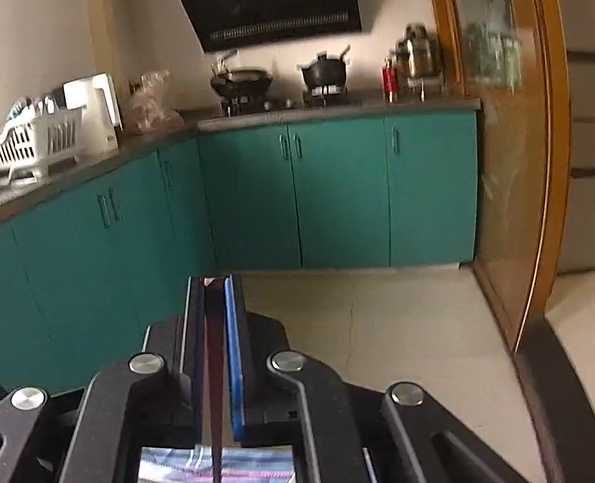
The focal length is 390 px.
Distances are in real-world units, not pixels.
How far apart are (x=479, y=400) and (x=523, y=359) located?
244 millimetres

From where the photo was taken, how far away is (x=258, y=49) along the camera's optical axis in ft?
6.242

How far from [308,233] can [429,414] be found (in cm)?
173.8

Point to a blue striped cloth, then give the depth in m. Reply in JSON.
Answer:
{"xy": [185, 464], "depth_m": 0.442}

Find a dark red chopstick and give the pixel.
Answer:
(216, 442)

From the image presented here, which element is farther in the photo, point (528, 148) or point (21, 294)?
point (528, 148)

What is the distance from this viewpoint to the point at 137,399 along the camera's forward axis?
0.073 m

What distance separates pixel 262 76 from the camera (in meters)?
1.728

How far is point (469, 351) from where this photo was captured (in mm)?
1278

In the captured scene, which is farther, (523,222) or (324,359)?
(324,359)

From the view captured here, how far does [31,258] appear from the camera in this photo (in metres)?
0.738

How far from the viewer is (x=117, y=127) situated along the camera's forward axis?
1.281 meters

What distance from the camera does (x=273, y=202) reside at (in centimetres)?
176.3

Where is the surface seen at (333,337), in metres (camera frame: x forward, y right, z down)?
(1.448, 0.147, 0.368)

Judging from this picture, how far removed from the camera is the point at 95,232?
0.986 metres

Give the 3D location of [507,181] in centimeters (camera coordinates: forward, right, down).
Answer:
(130.0, 80.8, -19.2)

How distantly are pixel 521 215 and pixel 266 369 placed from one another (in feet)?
4.422

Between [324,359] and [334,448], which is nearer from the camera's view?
[334,448]

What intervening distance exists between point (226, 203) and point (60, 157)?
92.3cm
